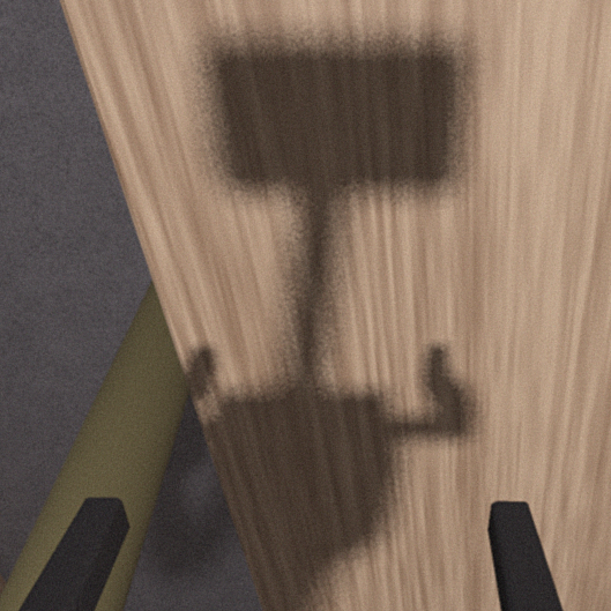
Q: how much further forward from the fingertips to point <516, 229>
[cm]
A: 11.3
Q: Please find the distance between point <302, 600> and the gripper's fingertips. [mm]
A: 236
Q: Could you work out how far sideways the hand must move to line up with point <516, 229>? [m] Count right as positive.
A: 0.060
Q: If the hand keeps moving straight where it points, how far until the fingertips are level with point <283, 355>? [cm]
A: 11.1
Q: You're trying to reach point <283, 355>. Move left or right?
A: left
